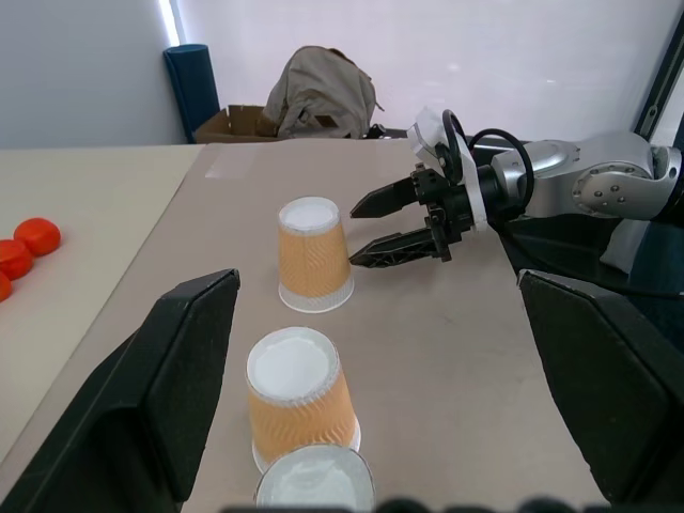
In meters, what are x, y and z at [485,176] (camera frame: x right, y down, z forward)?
(0.122, -0.070, 0.357)

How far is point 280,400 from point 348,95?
1.02m

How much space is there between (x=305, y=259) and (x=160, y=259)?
0.613ft

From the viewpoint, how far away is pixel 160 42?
1.21 metres

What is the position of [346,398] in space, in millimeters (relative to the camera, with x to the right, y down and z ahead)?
(3, 81, 243)

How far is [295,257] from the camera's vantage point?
342 millimetres

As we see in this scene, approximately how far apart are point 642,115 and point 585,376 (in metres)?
1.55

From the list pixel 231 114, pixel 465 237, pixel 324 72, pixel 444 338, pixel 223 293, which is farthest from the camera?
pixel 231 114

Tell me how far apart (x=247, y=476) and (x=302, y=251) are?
16.3 cm

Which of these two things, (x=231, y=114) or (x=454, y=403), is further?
(x=231, y=114)

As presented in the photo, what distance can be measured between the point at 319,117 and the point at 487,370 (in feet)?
3.07

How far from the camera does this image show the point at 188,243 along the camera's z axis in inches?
18.00

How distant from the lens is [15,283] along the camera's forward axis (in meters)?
0.42

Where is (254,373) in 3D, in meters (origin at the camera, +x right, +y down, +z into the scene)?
(-0.047, 0.061, 0.224)

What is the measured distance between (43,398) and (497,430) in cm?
33.0

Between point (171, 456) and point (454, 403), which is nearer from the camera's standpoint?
point (171, 456)

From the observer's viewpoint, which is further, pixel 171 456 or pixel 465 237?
pixel 465 237

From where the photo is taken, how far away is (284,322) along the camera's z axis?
14.24 inches

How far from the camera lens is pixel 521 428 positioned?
0.903 feet

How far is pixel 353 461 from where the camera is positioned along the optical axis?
0.18 metres

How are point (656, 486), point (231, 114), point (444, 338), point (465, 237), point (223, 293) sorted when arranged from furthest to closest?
1. point (231, 114)
2. point (465, 237)
3. point (444, 338)
4. point (223, 293)
5. point (656, 486)

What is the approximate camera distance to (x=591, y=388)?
2.95 inches

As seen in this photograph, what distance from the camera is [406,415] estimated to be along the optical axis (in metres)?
0.29
